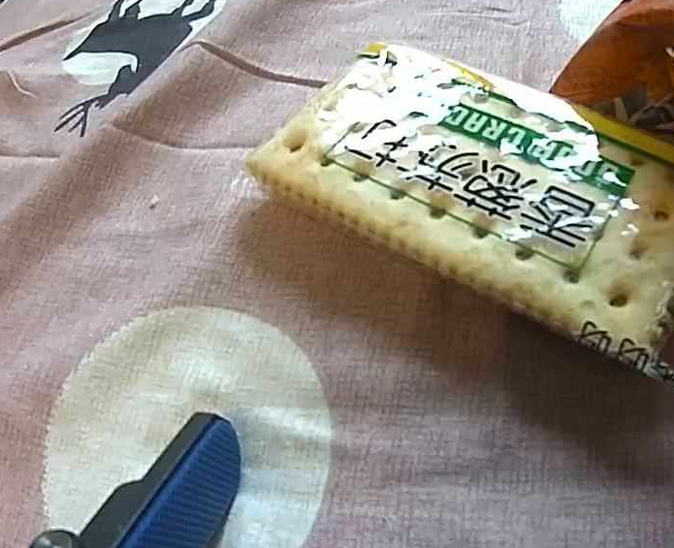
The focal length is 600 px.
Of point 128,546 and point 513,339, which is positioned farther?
point 513,339

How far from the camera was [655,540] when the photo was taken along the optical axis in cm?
8.3

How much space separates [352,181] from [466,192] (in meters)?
0.025

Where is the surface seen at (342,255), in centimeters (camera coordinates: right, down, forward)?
(0.1, -0.4, 13.4)

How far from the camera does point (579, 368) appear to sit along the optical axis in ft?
0.346

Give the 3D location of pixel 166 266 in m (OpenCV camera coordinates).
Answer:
(-0.042, -0.002, 0.143)

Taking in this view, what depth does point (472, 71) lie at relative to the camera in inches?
5.39

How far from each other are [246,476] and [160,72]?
0.131 metres

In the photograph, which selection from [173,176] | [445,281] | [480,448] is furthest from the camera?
[173,176]

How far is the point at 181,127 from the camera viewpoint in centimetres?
17.1

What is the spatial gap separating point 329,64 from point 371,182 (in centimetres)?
7.0

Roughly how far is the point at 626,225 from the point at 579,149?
2.2 cm

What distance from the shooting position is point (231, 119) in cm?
17.0

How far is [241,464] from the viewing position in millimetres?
111

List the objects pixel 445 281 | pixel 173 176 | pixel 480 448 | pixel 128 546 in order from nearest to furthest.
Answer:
pixel 128 546 → pixel 480 448 → pixel 445 281 → pixel 173 176

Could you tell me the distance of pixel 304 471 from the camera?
107 mm

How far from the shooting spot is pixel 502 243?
110 millimetres

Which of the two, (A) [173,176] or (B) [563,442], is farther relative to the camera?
(A) [173,176]

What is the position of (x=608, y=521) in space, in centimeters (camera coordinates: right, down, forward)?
(4.4, 4.3, 8.7)

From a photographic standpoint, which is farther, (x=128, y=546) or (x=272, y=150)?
(x=272, y=150)

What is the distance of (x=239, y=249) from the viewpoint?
0.141m

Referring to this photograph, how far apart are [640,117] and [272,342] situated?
0.098 meters

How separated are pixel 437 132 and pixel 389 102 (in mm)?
16
